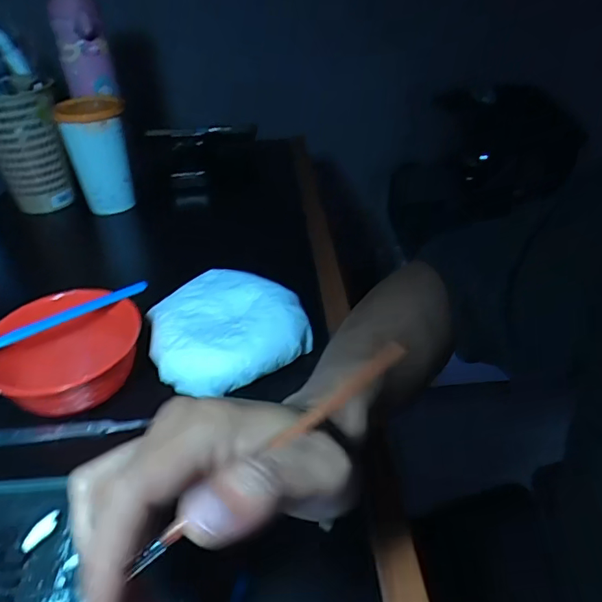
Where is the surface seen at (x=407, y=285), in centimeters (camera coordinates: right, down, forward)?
(7.8, -1.2, 36.7)

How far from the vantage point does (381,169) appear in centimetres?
110.4

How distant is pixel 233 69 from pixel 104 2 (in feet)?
0.796

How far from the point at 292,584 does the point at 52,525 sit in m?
0.145

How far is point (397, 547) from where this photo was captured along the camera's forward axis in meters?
0.284

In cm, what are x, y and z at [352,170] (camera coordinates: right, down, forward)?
(11.1, -28.2, 107.6)

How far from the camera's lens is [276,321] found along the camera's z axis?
39.4 centimetres

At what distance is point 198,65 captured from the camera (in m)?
0.986

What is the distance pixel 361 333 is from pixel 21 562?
0.243m

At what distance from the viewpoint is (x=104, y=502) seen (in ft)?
0.579

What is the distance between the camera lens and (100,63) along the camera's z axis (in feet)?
2.010

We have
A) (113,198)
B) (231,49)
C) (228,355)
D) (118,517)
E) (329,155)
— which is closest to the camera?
(118,517)

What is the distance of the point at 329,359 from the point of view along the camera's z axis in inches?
12.82

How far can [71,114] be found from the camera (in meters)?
0.548

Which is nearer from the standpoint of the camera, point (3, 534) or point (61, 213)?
point (3, 534)

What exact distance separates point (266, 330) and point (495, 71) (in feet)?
2.751

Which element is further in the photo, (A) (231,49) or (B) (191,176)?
(A) (231,49)

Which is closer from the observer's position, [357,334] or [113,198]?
[357,334]

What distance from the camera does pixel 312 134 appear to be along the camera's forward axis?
91.7 centimetres

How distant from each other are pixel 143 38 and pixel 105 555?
959 mm

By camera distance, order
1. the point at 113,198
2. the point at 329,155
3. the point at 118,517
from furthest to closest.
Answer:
the point at 329,155 > the point at 113,198 > the point at 118,517

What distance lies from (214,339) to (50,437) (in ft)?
0.446

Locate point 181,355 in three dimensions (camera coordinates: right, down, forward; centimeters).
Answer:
(-9.0, 4.1, 37.7)
